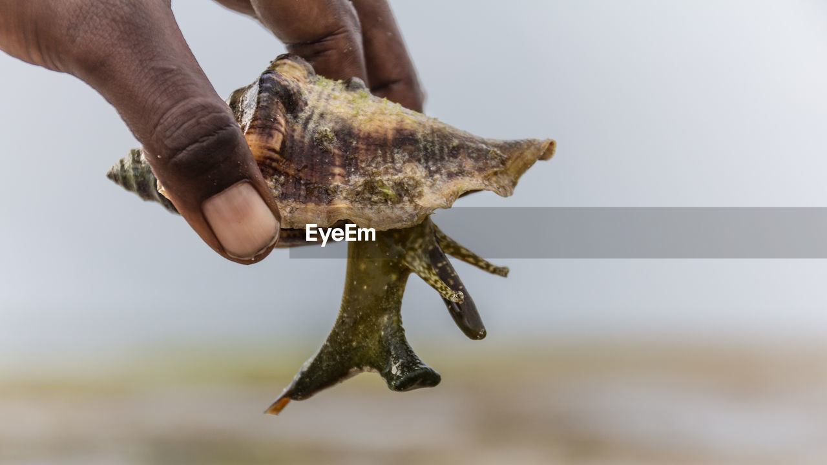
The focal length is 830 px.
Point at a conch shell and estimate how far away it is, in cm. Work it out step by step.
Pixel: (366, 190)
Edge pixels: (273, 61), (439, 382)
Apparent span = √((439 − 273)² + (382 − 61)²) = 361 px
Real span ≈ 7.6 cm
Distance from the camera = focal length × real span / apparent span = 830 × 7.6 / 361 = 17.5 cm
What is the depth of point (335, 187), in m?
0.167
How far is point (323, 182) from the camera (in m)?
0.168
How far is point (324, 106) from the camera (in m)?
0.180
